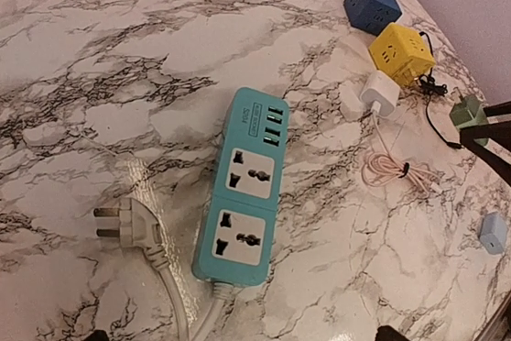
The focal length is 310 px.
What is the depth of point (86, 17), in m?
0.272
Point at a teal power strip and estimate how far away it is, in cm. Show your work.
Pixel: (233, 252)
Endpoints: (214, 181), (278, 196)
Size in the image = sqrt((278 - 214)^2 + (196 - 181)^2) = 66 px
Physical size ≈ 4.8 cm
Distance from the camera = focal length * physical size / size in the image = 310 * 4.8 / 66 = 22.5 cm
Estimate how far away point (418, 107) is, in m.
0.371
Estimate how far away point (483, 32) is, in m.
0.453
